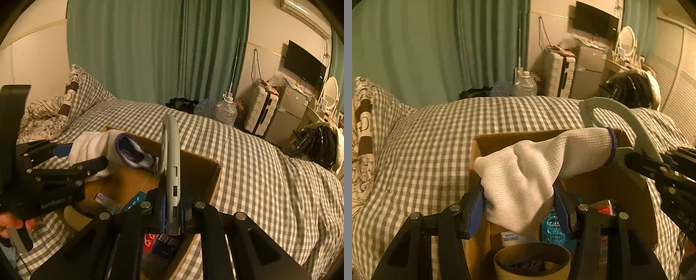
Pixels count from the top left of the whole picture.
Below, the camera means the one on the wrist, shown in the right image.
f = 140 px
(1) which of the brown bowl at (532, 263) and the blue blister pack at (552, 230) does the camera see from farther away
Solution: The blue blister pack sits farther back.
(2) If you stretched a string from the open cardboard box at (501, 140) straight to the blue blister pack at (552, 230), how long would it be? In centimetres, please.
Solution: Looks like 15.4 centimetres.
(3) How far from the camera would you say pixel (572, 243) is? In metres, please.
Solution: I'd say 0.159 metres.
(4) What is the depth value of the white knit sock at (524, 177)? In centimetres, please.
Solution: Looks like 9.9 centimetres.
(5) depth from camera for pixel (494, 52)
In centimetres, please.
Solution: It's about 162.2 centimetres away.
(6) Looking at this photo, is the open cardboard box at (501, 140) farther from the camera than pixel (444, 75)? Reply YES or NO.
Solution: NO
